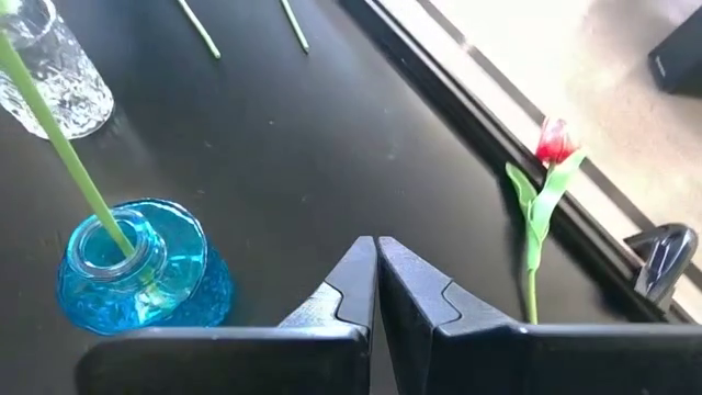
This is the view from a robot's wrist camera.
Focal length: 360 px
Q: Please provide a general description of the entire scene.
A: A dark gripper with its jaws together points over a black surface. A blue glass vase holding a green stem stands on the left, with a clear textured glass vessel behind it, and a red tulip lies on the right. Two more green stems are partly visible at the top.
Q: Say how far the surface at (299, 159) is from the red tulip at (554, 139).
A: 20.5 cm
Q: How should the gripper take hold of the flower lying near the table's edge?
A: It should grip the lower green stem gently, avoiding the petals and leaves.
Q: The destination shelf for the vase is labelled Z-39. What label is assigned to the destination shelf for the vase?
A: Z-39
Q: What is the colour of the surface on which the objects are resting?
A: Black
